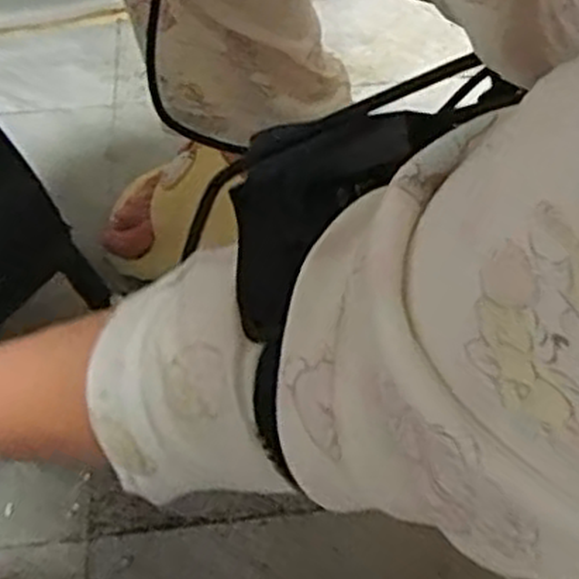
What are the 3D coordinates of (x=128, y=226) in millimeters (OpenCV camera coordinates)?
(-134, -55, 704)

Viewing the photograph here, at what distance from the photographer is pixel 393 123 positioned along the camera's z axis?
0.885ft

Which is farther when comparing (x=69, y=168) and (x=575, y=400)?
(x=69, y=168)

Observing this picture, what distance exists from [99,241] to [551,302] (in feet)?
1.972

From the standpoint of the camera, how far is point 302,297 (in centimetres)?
25.2

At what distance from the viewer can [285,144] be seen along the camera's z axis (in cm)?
28.7

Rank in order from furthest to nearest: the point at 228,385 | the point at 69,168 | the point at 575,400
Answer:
the point at 69,168 → the point at 228,385 → the point at 575,400

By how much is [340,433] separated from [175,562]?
0.408m

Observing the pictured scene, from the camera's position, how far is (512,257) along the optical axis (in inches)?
5.65

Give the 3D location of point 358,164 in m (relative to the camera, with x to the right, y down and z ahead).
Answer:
(0.023, -0.043, 0.276)

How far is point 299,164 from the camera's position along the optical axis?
28.3cm

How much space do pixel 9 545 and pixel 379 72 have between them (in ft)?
1.740

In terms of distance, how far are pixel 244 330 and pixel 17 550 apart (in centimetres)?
40.8

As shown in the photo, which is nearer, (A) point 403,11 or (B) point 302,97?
(B) point 302,97

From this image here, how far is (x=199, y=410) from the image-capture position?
0.910 ft

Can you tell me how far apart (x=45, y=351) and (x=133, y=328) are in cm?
6.8

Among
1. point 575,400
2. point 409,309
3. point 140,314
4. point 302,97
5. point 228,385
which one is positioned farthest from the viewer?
point 302,97

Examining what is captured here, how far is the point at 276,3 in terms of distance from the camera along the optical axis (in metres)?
0.533

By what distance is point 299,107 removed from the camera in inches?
23.53

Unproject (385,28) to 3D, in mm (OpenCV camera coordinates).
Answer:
(101, -274, 838)

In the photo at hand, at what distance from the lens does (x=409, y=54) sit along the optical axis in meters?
0.823

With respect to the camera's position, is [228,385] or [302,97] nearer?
[228,385]
